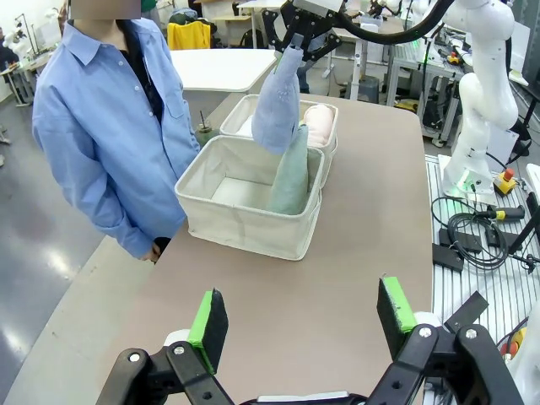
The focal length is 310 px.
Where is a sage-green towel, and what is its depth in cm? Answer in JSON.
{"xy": [289, 189], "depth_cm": 64.2}
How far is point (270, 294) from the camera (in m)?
0.59
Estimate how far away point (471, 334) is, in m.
0.08
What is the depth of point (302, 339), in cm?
52.2
